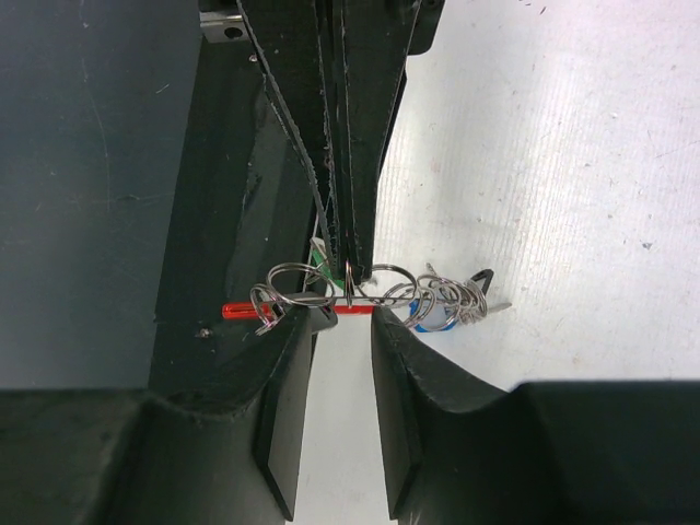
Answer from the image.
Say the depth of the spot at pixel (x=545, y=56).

31.2 cm

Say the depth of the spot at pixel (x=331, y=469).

35.3 cm

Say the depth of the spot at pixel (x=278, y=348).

10.2 cm

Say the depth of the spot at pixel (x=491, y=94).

32.2 cm

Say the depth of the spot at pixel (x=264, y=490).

6.8 cm

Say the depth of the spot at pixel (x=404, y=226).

33.9 cm

